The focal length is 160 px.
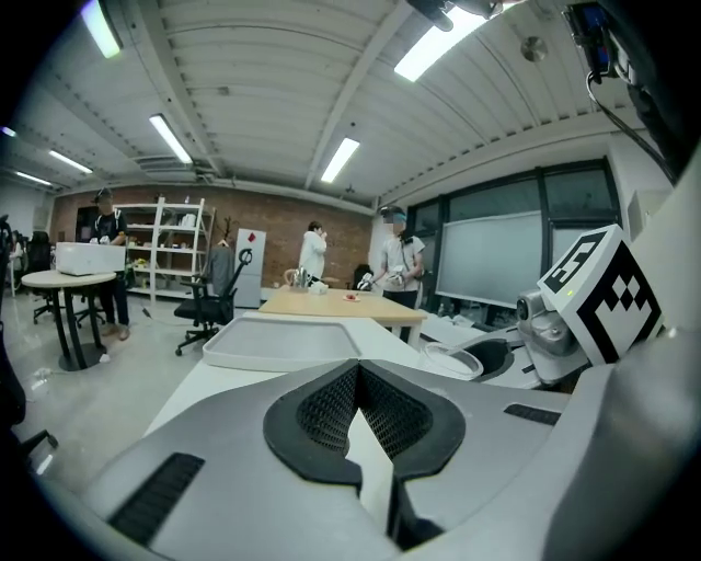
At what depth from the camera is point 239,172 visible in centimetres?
285.6

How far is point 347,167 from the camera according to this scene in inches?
107.29

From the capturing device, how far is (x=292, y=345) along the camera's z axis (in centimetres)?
42.0

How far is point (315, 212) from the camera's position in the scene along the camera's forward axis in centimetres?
375.0

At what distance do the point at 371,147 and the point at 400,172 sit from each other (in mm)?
814

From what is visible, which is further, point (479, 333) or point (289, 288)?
point (479, 333)

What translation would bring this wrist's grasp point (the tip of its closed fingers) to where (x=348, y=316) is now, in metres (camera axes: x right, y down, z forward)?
(-0.036, 0.144, 0.735)

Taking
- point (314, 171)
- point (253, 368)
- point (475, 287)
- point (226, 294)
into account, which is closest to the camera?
point (253, 368)

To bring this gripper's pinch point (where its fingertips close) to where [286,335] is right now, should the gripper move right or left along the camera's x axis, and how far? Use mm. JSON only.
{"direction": "left", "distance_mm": 213}

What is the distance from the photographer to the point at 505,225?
1.746 metres

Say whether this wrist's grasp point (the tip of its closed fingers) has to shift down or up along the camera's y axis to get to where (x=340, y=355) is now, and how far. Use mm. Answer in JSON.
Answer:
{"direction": "down", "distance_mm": 149}

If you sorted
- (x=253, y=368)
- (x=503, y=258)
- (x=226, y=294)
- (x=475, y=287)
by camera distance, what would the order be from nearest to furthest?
(x=253, y=368) < (x=226, y=294) < (x=503, y=258) < (x=475, y=287)

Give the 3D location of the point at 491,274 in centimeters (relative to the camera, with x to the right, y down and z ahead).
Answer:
(194.1, -5.4, 195.6)

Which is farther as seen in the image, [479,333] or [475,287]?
[475,287]

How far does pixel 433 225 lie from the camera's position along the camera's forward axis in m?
2.947

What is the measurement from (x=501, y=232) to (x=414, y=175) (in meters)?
1.810

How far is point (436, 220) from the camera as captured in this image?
287.5 centimetres

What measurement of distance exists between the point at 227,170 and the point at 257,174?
70.5 centimetres

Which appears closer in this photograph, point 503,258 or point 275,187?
point 503,258

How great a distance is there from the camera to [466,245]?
232.8 centimetres

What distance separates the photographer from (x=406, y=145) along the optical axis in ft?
6.374

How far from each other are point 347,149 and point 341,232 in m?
2.337

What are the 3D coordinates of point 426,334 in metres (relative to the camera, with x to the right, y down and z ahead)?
(1.222, 0.957, 2.587)

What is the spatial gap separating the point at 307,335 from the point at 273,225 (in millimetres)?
3618

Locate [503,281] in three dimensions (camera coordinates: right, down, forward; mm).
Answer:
(2019, 38, 1797)

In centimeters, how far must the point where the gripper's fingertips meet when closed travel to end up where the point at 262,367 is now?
30.4

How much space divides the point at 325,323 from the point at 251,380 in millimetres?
336
